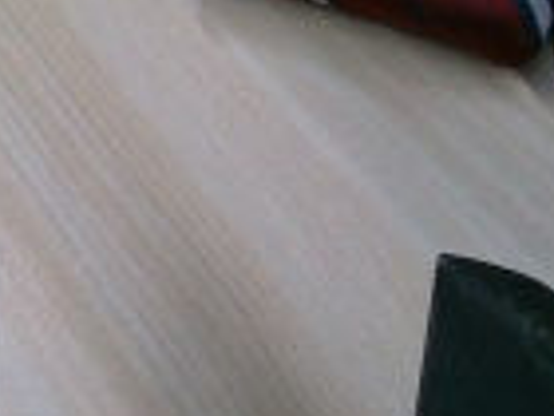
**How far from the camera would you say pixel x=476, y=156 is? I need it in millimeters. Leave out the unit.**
170

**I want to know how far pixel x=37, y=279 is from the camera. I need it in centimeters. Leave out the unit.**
16.1

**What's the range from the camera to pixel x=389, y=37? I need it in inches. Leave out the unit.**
7.0

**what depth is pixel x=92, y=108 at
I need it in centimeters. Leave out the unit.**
17.2

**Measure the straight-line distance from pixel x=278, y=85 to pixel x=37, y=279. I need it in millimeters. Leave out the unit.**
61

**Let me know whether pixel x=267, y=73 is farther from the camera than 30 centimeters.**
no

